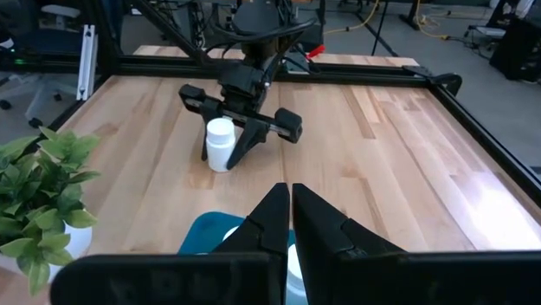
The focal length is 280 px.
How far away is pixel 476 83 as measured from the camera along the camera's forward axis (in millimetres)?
2675

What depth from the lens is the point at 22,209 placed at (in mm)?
217

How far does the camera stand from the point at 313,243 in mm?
76

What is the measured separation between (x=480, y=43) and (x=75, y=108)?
14.286 ft

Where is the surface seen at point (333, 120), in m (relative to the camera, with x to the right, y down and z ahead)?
(0.117, -0.059, 0.525)

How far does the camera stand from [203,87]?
600 mm

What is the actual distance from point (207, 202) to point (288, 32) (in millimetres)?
246

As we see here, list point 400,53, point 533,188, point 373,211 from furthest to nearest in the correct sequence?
point 400,53 → point 533,188 → point 373,211

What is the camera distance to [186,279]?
3.4cm

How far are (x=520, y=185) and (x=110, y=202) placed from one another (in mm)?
577

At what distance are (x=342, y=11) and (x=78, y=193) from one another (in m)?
4.844

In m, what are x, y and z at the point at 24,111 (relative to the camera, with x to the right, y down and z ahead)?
(-1.676, -0.280, 1.888)

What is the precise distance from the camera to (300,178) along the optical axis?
0.405 meters

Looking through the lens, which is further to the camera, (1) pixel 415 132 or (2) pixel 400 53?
(2) pixel 400 53

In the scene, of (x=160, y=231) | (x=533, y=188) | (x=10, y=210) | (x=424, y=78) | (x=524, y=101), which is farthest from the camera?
(x=524, y=101)

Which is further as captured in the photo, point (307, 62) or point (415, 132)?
point (307, 62)

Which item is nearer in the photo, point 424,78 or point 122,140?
point 122,140

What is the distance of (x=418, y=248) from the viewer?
1.077 ft

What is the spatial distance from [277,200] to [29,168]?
0.225m

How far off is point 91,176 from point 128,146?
0.674 feet

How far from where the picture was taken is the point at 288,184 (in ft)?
1.293

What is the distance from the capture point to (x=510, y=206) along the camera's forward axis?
38.5 centimetres

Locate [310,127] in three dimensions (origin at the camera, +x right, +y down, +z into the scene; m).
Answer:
(0.071, -0.044, 0.504)
